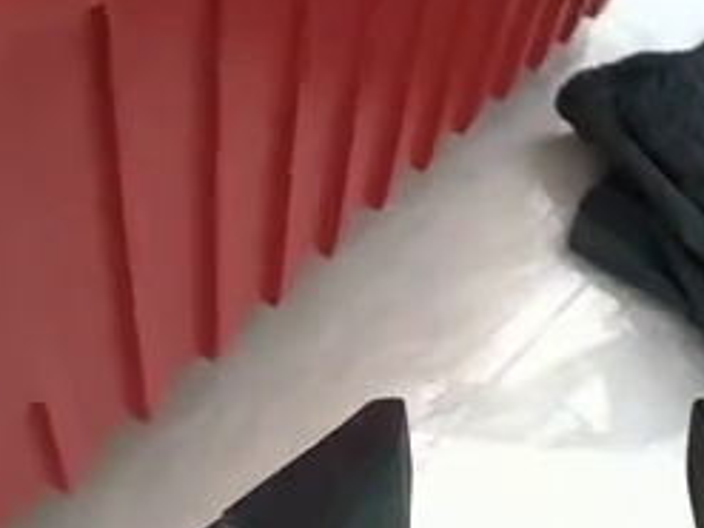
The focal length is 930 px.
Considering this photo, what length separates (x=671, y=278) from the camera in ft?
1.321

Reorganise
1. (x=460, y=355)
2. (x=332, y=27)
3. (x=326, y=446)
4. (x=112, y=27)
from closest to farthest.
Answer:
1. (x=326, y=446)
2. (x=112, y=27)
3. (x=332, y=27)
4. (x=460, y=355)

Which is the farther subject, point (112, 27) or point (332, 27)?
point (332, 27)

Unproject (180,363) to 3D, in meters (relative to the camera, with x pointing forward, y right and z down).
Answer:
(0.323, -0.057, 0.034)

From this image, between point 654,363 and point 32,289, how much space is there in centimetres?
26.9

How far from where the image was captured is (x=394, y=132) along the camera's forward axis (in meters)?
0.352

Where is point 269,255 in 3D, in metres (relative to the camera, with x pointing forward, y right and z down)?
(0.329, -0.028, -0.003)

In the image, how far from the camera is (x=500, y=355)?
38.6 cm

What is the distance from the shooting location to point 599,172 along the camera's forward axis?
0.462 metres

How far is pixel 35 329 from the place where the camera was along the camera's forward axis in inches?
9.13

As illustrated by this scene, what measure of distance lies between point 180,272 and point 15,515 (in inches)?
3.54

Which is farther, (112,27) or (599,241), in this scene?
(599,241)

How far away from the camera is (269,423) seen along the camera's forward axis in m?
0.354

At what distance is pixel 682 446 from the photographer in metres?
0.366

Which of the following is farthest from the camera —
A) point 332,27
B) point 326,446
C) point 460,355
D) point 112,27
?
point 460,355

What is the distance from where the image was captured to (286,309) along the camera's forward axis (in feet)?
1.278

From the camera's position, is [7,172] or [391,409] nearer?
[391,409]

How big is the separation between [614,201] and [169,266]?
0.782ft

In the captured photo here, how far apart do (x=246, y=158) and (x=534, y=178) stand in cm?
22.2

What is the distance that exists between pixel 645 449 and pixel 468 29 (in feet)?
0.593

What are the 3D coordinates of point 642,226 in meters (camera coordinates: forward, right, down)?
(0.417, 0.135, -0.017)

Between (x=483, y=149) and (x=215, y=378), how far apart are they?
7.29 inches

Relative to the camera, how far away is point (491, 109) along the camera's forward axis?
484 mm
